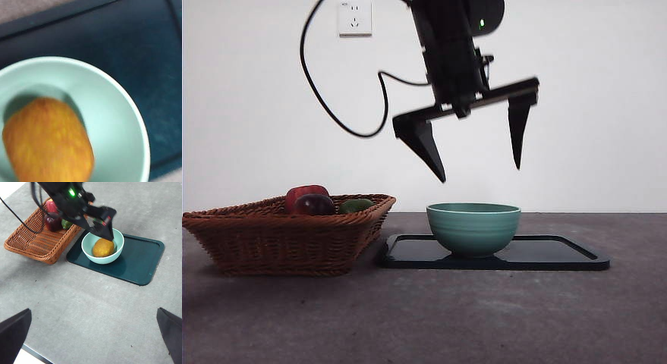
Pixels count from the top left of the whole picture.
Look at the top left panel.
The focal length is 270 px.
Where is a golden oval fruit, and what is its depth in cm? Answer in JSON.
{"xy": [48, 149], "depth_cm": 17.6}
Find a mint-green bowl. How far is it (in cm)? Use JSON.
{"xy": [123, 115], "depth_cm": 19.0}
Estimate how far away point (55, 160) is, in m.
0.176
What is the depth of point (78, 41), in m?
0.228
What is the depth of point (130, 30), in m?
0.236
